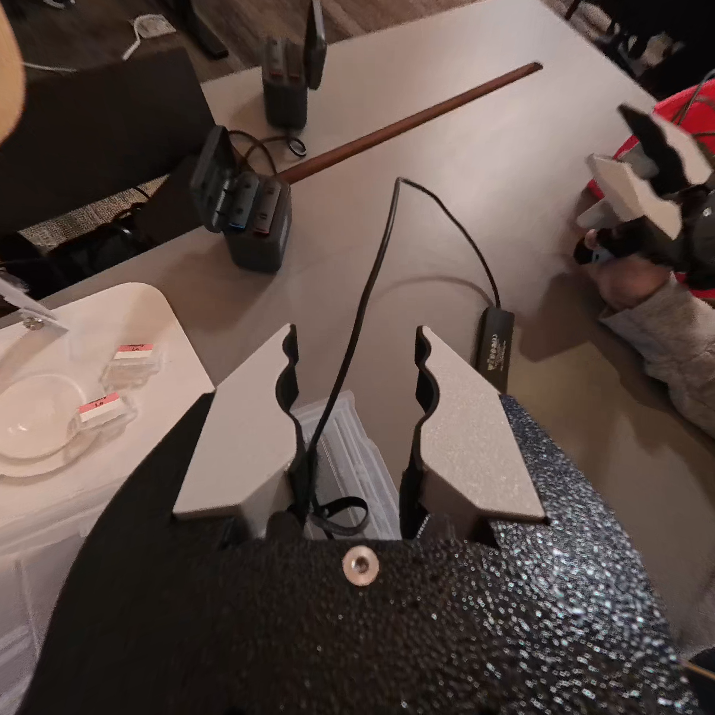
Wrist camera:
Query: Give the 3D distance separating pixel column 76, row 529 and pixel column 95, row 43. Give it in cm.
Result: 199.9
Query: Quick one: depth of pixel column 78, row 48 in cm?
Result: 123.6
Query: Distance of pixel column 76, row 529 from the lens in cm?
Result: 21.4
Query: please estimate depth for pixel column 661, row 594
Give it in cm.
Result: 27.6
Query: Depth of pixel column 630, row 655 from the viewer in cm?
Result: 4.3
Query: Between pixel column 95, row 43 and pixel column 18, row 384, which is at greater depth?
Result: pixel column 95, row 43
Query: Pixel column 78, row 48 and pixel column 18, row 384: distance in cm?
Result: 186.8
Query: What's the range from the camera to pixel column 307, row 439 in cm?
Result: 25.2
